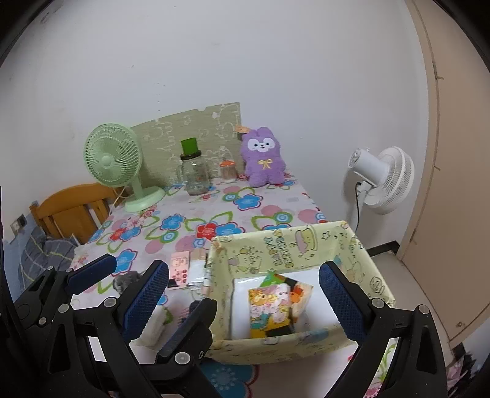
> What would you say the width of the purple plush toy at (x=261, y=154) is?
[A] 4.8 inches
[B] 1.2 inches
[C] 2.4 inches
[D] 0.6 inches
A
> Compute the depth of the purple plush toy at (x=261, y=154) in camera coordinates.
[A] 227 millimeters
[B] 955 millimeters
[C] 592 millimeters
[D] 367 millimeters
C
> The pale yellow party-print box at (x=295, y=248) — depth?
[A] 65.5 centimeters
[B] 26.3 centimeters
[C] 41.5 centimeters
B
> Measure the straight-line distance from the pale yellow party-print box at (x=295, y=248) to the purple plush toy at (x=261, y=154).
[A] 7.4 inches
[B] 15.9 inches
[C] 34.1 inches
B
